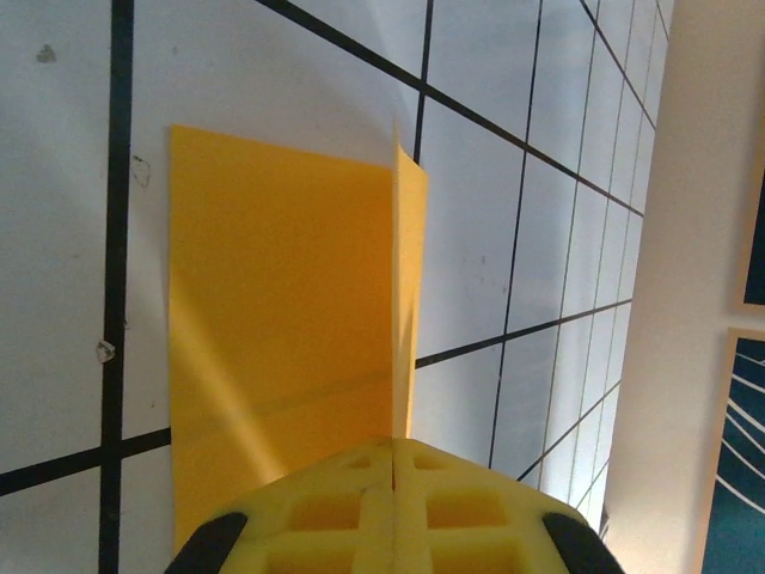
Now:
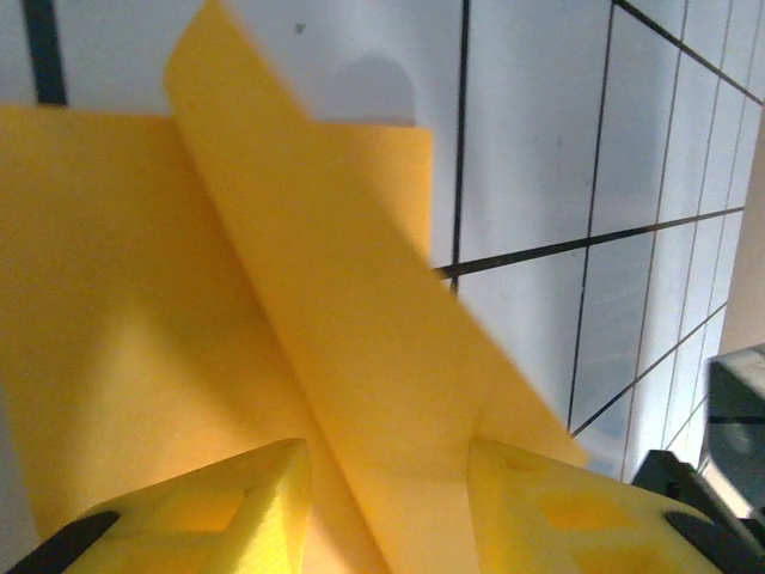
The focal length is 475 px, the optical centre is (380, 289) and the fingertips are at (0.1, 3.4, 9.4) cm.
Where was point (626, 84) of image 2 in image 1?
[536, 210]
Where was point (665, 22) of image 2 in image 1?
[565, 162]
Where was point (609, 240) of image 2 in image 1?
[521, 336]
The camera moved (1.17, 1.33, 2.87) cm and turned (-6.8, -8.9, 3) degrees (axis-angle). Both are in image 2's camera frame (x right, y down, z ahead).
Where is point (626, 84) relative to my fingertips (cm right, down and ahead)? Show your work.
Same point in image 1: (536, 210)
Lens distortion: small
With the camera's turn undone = (536, 210) rotated by (6.8, 8.9, -3) degrees = (623, 132)
Parallax in y = 132 − 84 = 48 px
Pixels from centre = 132 − 289 = -157 px
Depth = (focal length × move down − pixels from centre × move ahead) / parallax = (475 × 1.33 − (-157) × 2.87) / 48 = (631.75 − (-450.59)) / 48 = 1082.34 / 48 = 22.5 cm
Right of the camera ≈ 11.8 cm
Down from the camera ≈ -9.9 cm
Offset = (right, down, depth) − fingertips = (11.8, -9.9, 22.5) − (0.1, 3.4, 9.4) = (11.7, -13.3, 13.1) cm
Is that point where the fingertips would close? no
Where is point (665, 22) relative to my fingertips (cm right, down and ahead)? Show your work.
Same point in image 1: (565, 162)
Lens distortion: small
With the camera's turn undone = (565, 162) rotated by (6.8, 8.9, -3) degrees = (657, 73)
Parallax in y = 73 − 22 = 51 px
Pixels from centre = 73 − 289 = -216 px
Depth = (focal length × move down − pixels from centre × move ahead) / parallax = (475 × 1.33 − (-216) × 2.87) / 51 = (631.75 − (-619.92)) / 51 = 1251.67 / 51 = 24.5 cm
Right of the camera ≈ 14.9 cm
Down from the camera ≈ -14.0 cm
Offset = (right, down, depth) − fingertips = (14.9, -14.0, 24.5) − (0.1, 3.4, 9.4) = (14.8, -17.4, 15.1) cm
Is that point where the fingertips would close? no
